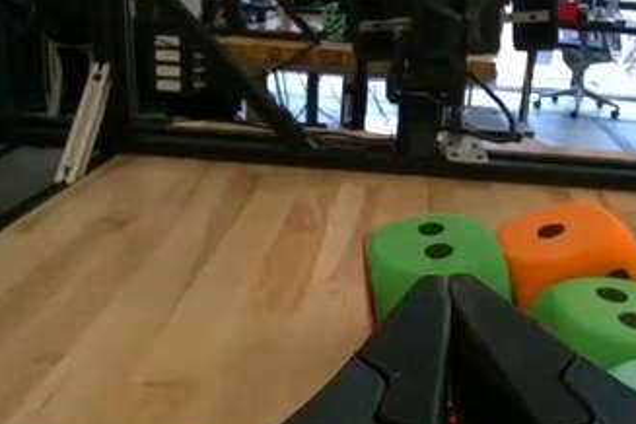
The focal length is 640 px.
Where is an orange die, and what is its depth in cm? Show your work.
Position in the image: (565, 244)
Edges: (509, 265), (630, 237)
Size in the image = √((630 − 509)² + (265 − 237)²) = 124 px
Real size ≈ 6.8 cm
Depth = focal length × real size ÷ size in the image = 640 × 6.8 ÷ 124 = 35.1 cm
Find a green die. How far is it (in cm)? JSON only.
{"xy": [621, 321], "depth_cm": 28.1}
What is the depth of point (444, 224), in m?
0.392
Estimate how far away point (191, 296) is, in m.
0.463
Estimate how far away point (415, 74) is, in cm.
70.9
